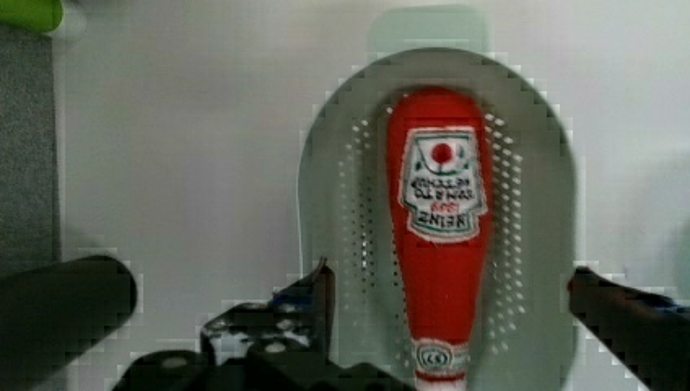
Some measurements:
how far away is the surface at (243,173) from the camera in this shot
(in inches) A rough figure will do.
14 inches.
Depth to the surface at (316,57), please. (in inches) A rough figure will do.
14 inches.
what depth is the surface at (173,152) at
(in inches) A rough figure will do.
14 inches.
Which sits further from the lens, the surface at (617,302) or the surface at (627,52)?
The surface at (627,52).
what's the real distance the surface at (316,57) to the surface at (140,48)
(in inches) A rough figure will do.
5 inches.
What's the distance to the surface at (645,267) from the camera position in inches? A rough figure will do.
14 inches.
